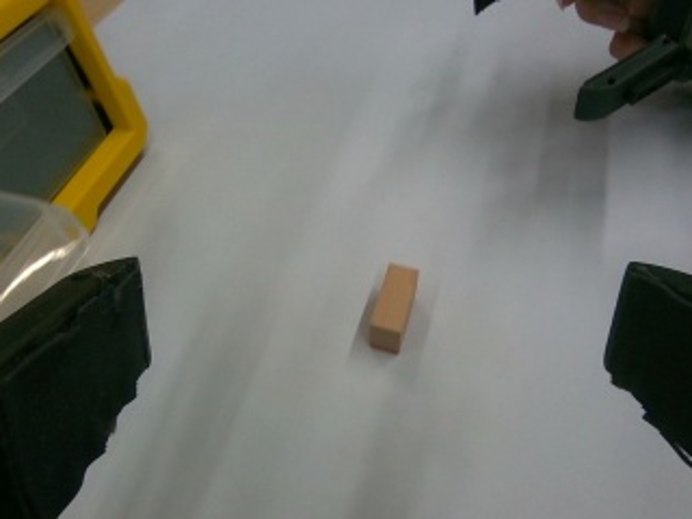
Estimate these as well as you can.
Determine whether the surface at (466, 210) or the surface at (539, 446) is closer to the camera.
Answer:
surface at (539, 446)
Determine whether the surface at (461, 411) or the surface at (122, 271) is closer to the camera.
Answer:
surface at (122, 271)
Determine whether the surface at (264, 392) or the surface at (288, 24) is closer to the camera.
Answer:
surface at (264, 392)
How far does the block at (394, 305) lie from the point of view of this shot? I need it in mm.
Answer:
217
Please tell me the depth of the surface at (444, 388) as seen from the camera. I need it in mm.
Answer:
220
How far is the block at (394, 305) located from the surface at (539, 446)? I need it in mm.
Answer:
86
